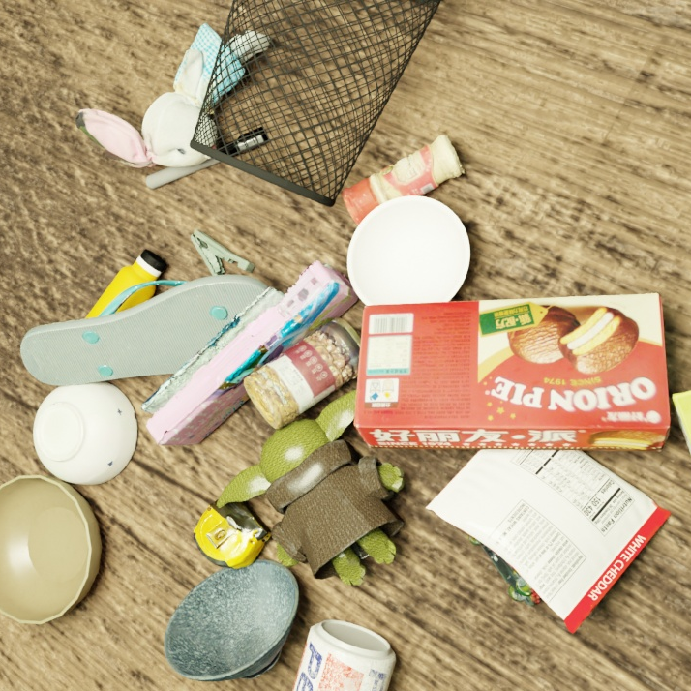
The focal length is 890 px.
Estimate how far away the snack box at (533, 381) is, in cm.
72.2
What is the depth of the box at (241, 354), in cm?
84.1
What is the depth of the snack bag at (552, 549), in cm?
71.9
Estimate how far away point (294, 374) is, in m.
0.778
